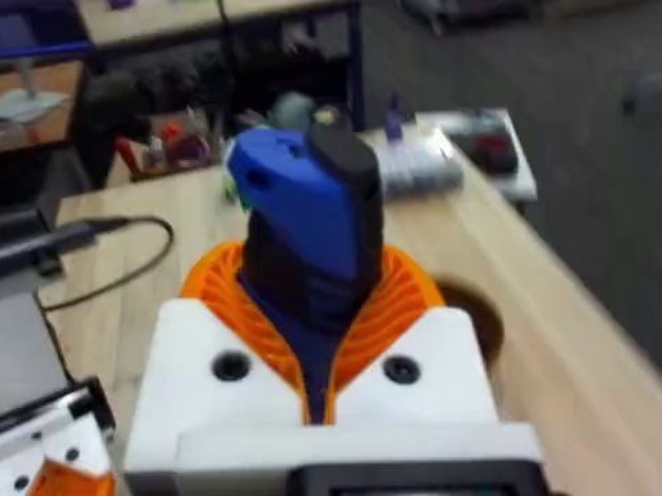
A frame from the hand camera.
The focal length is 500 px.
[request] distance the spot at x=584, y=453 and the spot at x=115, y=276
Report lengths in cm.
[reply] roughly 74 cm
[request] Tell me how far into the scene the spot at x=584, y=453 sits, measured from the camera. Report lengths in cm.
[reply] roughly 58 cm
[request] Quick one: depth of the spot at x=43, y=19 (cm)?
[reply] roughly 139 cm
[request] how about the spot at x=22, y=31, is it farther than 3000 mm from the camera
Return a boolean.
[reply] false
